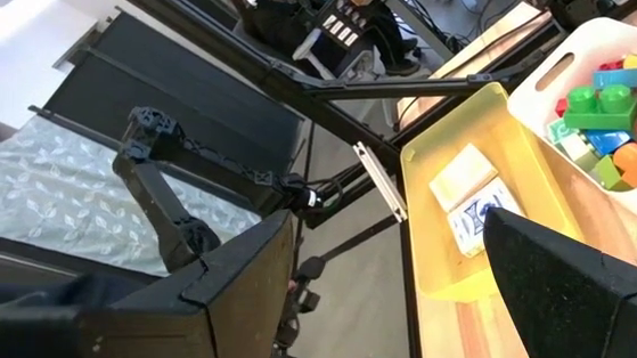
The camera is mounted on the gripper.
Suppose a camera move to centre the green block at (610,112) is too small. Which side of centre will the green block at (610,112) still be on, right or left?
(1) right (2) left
1
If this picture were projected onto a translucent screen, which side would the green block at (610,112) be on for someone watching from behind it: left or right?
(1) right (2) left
2
